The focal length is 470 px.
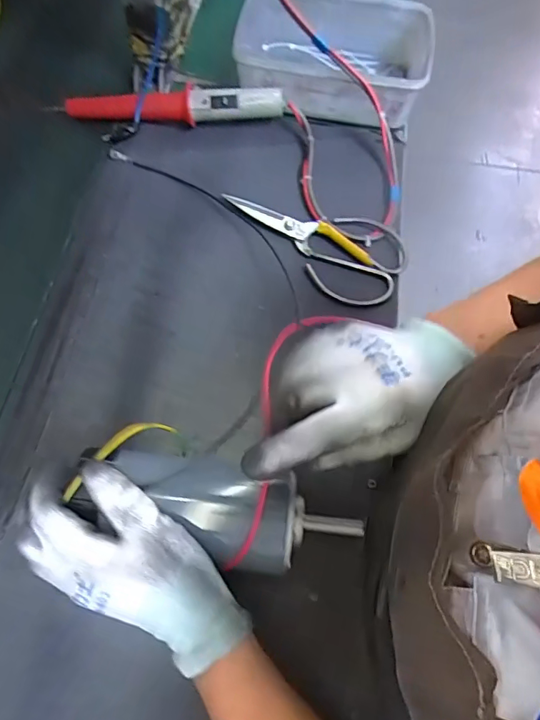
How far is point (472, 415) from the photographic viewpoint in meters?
0.219

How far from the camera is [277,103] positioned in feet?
1.820

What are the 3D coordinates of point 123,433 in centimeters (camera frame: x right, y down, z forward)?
(-10.2, 5.2, 33.1)

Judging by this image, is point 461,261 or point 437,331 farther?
point 461,261

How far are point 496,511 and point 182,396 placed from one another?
27.9 centimetres

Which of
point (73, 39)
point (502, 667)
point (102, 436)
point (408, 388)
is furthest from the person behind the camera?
point (73, 39)

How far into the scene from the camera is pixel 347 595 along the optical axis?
0.380 m

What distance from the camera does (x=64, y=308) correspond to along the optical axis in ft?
1.524

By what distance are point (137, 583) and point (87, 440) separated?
159 mm

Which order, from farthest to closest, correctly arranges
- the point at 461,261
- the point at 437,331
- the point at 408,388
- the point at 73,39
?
the point at 461,261, the point at 73,39, the point at 437,331, the point at 408,388

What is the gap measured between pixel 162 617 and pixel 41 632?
0.137m

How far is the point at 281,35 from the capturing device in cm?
64.9

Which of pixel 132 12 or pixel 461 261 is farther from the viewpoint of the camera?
pixel 461 261

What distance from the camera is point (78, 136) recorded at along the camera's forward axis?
0.547 metres

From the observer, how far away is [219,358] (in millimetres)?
448

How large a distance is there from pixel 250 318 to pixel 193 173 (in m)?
0.200

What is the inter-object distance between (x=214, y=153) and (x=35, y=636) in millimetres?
500

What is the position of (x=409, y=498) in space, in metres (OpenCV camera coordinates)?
(0.072, 0.072, 0.245)

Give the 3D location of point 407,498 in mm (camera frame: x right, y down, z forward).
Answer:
(72, 72, 247)

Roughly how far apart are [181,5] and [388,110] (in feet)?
1.244

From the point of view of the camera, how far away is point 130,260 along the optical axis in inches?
19.28

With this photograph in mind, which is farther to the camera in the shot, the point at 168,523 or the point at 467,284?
the point at 467,284

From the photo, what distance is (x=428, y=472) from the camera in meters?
0.231
